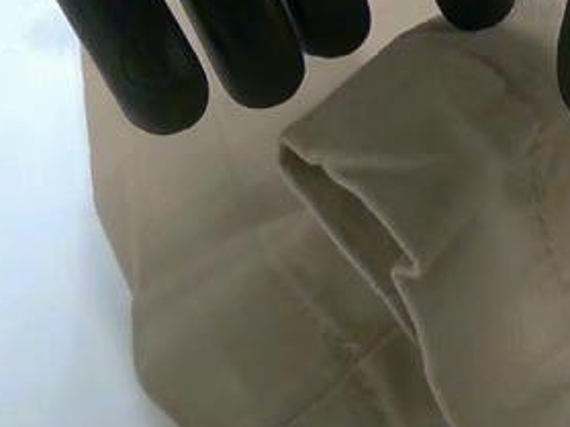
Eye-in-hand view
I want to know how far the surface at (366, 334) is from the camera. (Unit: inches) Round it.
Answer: Estimated at 7 inches.
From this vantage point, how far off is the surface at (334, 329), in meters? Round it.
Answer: Its depth is about 0.19 meters.
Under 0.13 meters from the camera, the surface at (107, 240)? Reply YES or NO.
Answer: NO
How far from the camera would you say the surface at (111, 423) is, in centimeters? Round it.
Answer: Approximately 20 centimeters.
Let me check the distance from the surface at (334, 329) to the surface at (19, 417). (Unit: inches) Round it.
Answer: Roughly 3 inches in a straight line.
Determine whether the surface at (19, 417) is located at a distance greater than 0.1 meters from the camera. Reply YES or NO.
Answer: YES
